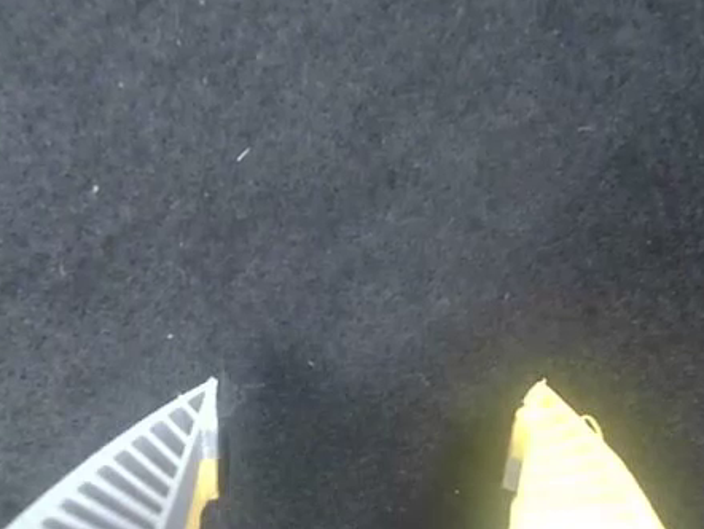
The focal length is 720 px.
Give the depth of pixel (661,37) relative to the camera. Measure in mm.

131 mm

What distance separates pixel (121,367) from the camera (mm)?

129 mm

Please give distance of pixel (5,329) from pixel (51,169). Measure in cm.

3.0 cm

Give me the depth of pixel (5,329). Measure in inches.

4.9 in

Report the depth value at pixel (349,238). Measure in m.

0.130 m

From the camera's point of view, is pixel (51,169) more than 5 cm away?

yep

